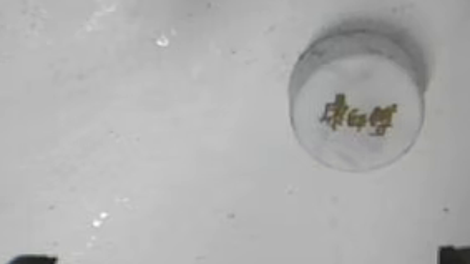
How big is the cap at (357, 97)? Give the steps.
Actual size: about 3.3 cm
Opposite edges: (357, 19), (357, 171)
Size in the image = 171 - 19 = 152 px
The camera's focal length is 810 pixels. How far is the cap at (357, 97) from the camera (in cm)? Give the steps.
Depth = focal length * actual size / size in the image = 810 * 3.3 / 152 = 17.6 cm
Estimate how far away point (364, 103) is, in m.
0.170
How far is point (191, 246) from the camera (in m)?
0.208
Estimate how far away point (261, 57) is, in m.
0.181
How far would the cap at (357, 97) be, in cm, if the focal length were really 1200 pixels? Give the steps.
Depth = focal length * actual size / size in the image = 1200 * 3.3 / 152 = 26.1 cm
